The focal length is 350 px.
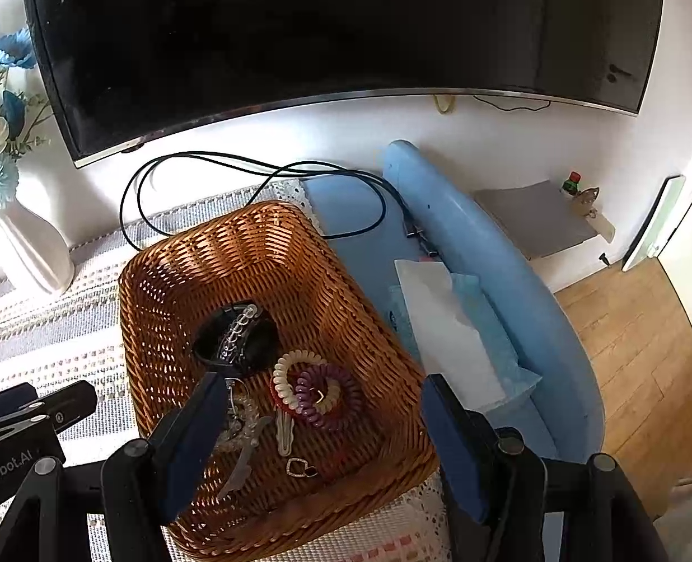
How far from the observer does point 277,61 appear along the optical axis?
261mm

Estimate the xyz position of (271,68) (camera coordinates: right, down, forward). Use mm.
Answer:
(-65, -193, 263)

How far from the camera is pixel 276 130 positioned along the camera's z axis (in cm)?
41.9

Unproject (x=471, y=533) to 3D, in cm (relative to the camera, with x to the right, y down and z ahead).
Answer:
(9.8, 18.8, 19.6)

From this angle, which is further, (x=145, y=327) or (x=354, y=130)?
(x=354, y=130)

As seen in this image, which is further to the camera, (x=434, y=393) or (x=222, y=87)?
(x=222, y=87)

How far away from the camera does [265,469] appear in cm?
22.4

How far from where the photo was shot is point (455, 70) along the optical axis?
12.61 inches

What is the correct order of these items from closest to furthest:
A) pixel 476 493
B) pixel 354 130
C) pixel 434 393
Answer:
pixel 476 493
pixel 434 393
pixel 354 130

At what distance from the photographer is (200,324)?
0.305m

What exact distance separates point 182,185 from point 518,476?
0.478 metres

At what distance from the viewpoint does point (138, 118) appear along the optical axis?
0.804 ft

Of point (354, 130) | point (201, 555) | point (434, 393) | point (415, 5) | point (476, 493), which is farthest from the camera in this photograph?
point (354, 130)

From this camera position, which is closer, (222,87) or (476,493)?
(476,493)

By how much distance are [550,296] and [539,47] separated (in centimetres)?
33.1

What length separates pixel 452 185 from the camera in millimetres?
350

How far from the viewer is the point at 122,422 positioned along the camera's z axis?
0.825ft

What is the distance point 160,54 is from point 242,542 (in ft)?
1.197

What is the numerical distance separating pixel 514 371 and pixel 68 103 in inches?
17.65

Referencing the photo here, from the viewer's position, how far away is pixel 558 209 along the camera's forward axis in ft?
2.180

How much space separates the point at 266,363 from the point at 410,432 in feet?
0.412

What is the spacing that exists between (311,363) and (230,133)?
31.1 centimetres

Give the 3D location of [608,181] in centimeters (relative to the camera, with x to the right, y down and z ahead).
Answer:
(82.3, -31.5, 81.2)
